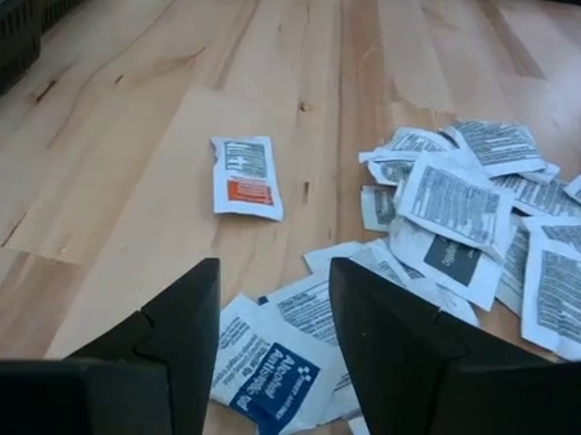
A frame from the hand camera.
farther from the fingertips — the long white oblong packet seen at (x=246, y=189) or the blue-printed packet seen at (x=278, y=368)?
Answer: the long white oblong packet
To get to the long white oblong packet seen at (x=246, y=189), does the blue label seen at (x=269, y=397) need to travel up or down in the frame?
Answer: up
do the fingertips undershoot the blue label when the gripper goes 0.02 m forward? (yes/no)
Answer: no
